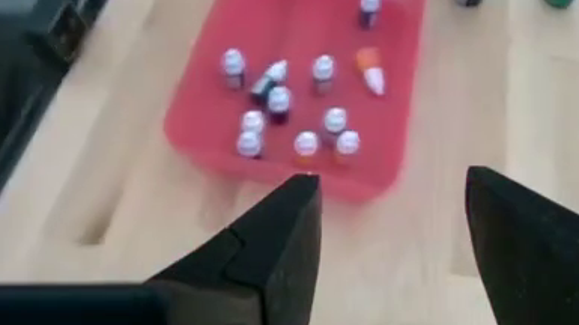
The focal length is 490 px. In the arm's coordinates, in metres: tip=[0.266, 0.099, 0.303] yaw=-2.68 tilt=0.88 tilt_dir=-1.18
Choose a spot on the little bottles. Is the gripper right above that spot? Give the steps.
Little bottles: pixel (278, 101)
Going straight down, the gripper lands at: (326, 321)
Gap right in the picture ≈ -0.048 m
Gap up in the picture ≈ 0.177 m
Picture right, in the arm's axes = (cos(yaw), sin(yaw)) = (cos(-2.68), sin(-2.68)) = (-0.895, -0.445)
Picture up, in the arm's axes = (-sin(yaw), cos(yaw)) = (0.445, -0.895)
Move = gap right · picture right + gap up · picture up = -0.048 · (-0.895, -0.445) + 0.177 · (0.445, -0.895) = (0.122, -0.137) m
Target = tip + move = (0.266, 0.099) + (0.122, -0.137) = (0.388, -0.038) m
Distance to move = √(0.122² + (-0.137)²) = 0.183 m
Lined up (within 0.02 m)? 0.183 ≥ 0.02, so no
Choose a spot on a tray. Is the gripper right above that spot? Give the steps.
Tray: pixel (226, 154)
Going straight down, the gripper lands at: (326, 321)
Gap right in the picture ≈ -0.092 m
Gap up in the picture ≈ 0.133 m
Picture right, in the arm's axes = (cos(yaw), sin(yaw)) = (cos(-2.68), sin(-2.68)) = (-0.895, -0.445)
Picture up, in the arm's axes = (-sin(yaw), cos(yaw)) = (0.445, -0.895)
Move = gap right · picture right + gap up · picture up = -0.092 · (-0.895, -0.445) + 0.133 · (0.445, -0.895) = (0.142, -0.078) m
Target = tip + move = (0.266, 0.099) + (0.142, -0.078) = (0.408, 0.021) m
Distance to move = √(0.142² + (-0.078)²) = 0.162 m
Lined up (within 0.02 m)? 0.162 ≥ 0.02, so no
